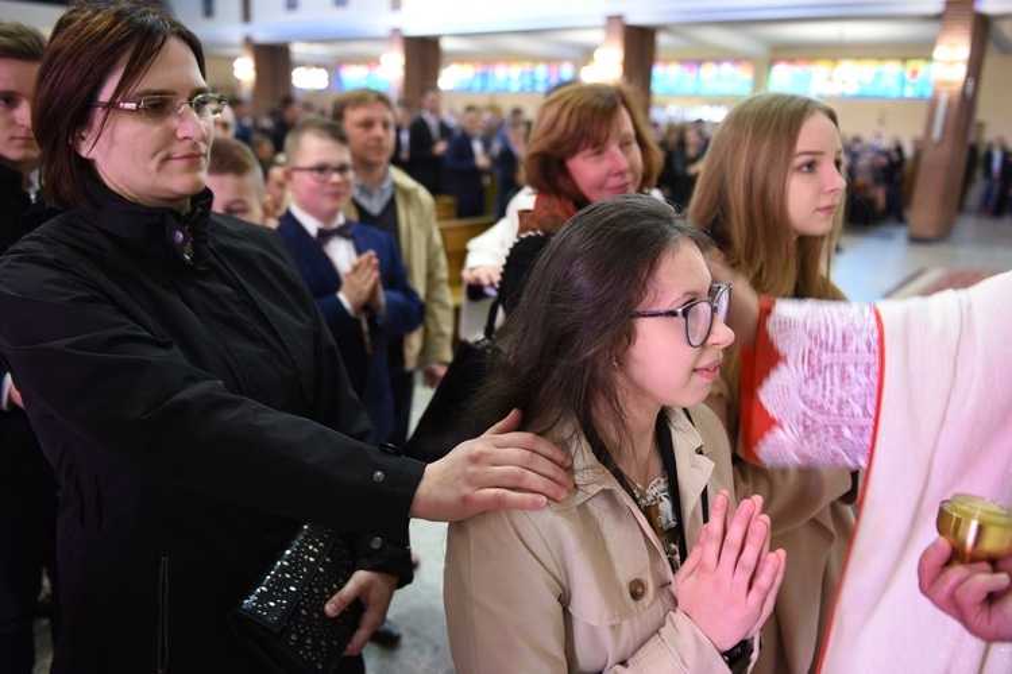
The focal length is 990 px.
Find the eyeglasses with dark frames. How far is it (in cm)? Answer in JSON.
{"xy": [169, 105], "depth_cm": 120.6}
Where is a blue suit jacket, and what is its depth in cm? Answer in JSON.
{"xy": [348, 325], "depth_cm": 203.9}
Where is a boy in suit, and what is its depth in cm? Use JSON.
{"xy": [346, 263], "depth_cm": 217.0}
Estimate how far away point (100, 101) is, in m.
1.16
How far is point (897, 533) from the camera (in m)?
1.05
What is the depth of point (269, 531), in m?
1.24
